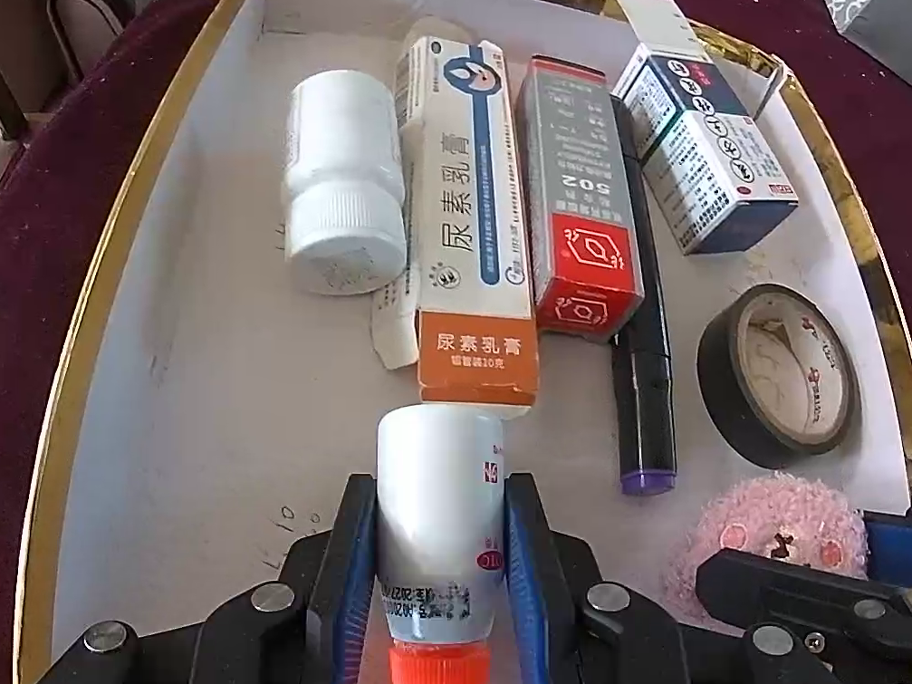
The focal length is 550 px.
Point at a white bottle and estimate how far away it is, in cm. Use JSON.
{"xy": [343, 187], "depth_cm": 12.5}
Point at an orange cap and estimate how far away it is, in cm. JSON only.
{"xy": [439, 682], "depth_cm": 9.6}
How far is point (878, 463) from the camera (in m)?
0.137
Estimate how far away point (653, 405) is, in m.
0.137
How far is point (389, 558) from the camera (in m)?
0.104
